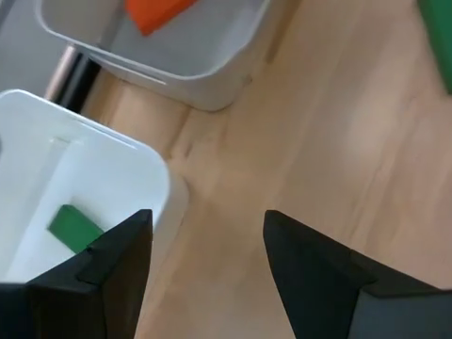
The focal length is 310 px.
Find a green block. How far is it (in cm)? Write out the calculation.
Pixel: (73, 229)
Opposite edges: (62, 242), (85, 216)
Apparent size = √((85 - 62)² + (242 - 216)²) = 35 px
True size ≈ 2.8 cm
Distance from the camera = focal length · true size / apparent size = 310 · 2.8 / 35 = 24.8 cm
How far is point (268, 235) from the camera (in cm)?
10.1
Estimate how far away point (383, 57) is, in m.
0.21
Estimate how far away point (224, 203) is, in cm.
22.4
